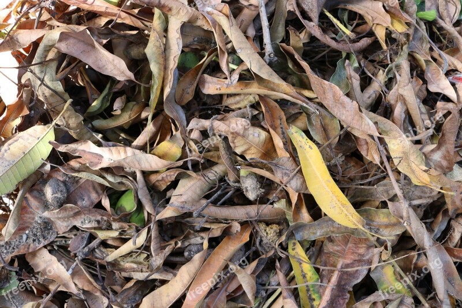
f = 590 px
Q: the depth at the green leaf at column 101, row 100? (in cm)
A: approximately 92.0 cm
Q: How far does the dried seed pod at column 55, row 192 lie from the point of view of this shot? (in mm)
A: approximately 897 mm
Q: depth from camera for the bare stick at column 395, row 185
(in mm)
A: approximately 842 mm
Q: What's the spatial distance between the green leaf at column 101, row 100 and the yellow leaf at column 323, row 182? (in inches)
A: approximately 14.4 in
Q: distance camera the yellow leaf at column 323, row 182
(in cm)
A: approximately 84.0 cm
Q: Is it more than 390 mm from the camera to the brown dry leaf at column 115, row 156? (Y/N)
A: Y
